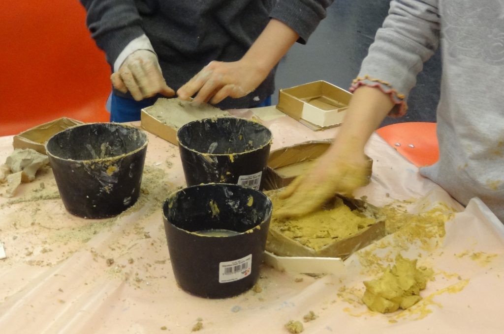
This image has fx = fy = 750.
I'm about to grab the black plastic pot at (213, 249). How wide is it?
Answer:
Around 14.1cm, I'd say.
